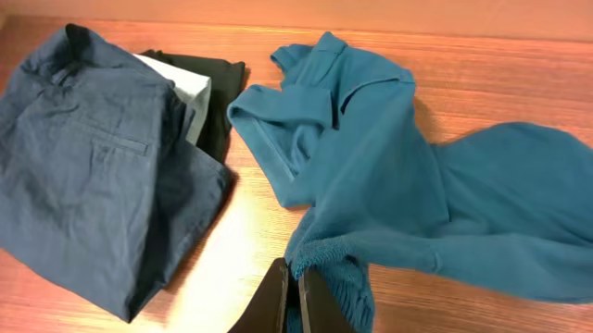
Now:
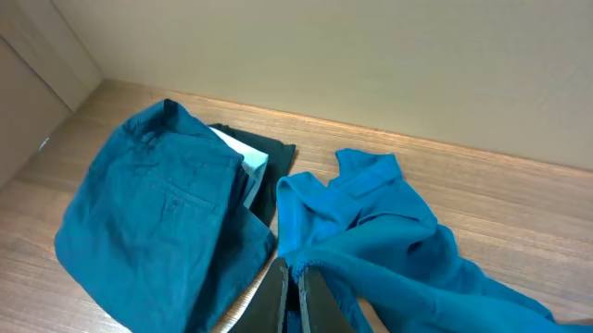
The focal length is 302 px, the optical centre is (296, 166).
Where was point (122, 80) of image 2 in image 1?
[30, 15]
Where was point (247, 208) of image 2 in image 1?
[193, 143]
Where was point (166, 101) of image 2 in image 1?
[68, 27]
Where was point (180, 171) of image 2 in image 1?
[105, 112]
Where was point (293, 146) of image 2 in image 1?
[241, 64]
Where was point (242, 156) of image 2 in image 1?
[171, 82]
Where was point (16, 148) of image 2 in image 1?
out of view
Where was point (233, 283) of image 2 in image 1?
[187, 229]
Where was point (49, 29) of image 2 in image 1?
out of view
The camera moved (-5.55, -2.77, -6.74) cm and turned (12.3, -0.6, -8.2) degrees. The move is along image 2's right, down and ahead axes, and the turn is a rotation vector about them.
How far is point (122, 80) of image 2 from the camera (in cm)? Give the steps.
In image 1: (30, 15)
Lens distortion: small
With the camera's turn undone = (30, 15) rotated by (-12.3, 0.6, 8.2) degrees = (76, 58)
Disparity in x = 76 - 122 = -46 px
Pixels from centre = 76 - 296 = -220 px
Depth = (focal length * move right - pixels from centre * move ahead) / disparity = (302 * (-5.55) - (-220) * (-6.74)) / (-46) = (-1676.1 - 1482.8) / (-46) = -3158.9 / (-46) = 68.7 cm
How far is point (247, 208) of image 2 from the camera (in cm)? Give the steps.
In image 1: (193, 143)
Lens distortion: small
With the camera's turn undone = (193, 143) rotated by (-12.3, 0.6, 8.2) degrees = (196, 194)
Disparity in x = 196 - 247 = -51 px
Pixels from centre = 196 - 296 = -100 px
Depth = (focal length * move right - pixels from centre * move ahead) / disparity = (302 * (-5.55) - (-100) * (-6.74)) / (-51) = (-1676.1 - 674) / (-51) = -2350.1 / (-51) = 46.1 cm
